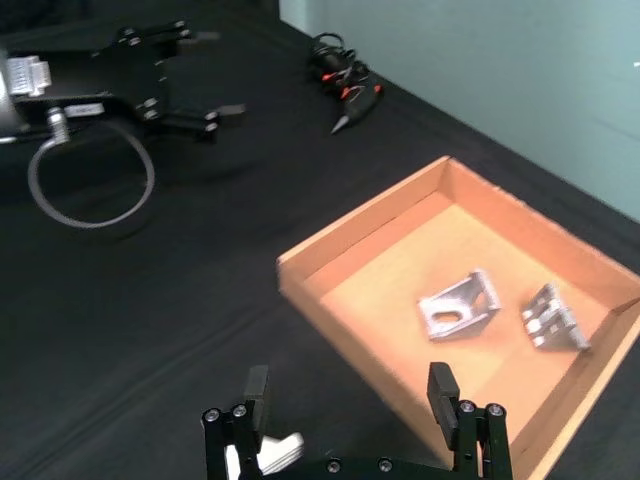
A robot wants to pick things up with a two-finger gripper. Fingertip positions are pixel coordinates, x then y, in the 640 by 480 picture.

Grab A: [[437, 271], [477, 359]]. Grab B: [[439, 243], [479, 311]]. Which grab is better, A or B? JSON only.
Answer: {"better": "A", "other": "finger_hits_object"}

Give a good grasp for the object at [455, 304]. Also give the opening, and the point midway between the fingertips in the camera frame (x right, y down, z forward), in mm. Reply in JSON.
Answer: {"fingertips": [[429, 284], [496, 338]], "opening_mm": 60, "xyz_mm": [107, 52, 294]}

